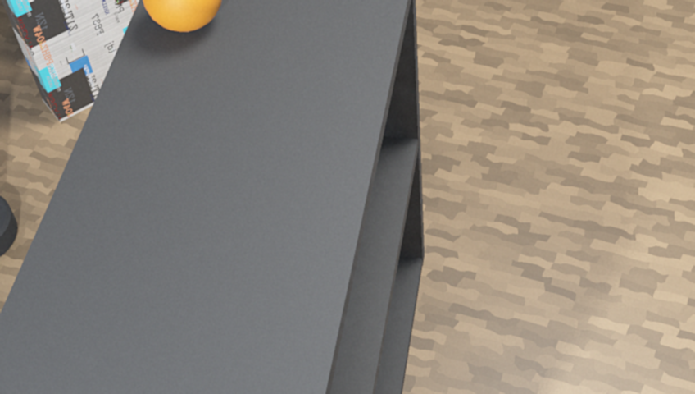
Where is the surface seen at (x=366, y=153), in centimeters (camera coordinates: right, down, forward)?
(1.4, -3.1, 78.7)

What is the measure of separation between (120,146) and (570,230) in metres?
0.609

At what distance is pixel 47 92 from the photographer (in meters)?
1.374

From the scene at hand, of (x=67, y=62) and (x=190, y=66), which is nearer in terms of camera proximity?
(x=190, y=66)

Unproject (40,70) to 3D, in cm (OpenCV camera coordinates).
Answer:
(-38.2, -15.8, 134.2)

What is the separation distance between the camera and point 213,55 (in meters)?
0.867

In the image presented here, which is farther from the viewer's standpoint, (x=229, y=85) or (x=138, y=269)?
(x=229, y=85)

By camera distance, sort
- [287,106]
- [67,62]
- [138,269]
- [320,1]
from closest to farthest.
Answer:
[138,269], [287,106], [320,1], [67,62]

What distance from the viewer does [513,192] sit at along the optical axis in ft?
4.201

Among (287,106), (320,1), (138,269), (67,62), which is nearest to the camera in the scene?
(138,269)

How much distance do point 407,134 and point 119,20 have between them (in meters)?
0.494

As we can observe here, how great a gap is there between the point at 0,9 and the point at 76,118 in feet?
0.903

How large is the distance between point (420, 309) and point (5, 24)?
773 mm

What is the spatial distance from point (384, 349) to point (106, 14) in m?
0.558

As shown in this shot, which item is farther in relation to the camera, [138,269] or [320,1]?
[320,1]

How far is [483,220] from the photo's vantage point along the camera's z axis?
4.124ft

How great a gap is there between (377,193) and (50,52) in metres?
0.535

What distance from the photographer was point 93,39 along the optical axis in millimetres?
1362

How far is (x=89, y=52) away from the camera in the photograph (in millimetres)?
1370

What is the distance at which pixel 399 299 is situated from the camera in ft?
3.864

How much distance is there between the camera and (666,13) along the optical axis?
4.785ft

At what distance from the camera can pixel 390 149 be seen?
1.053 m

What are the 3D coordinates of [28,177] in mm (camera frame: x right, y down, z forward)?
(-401, -24, 1355)
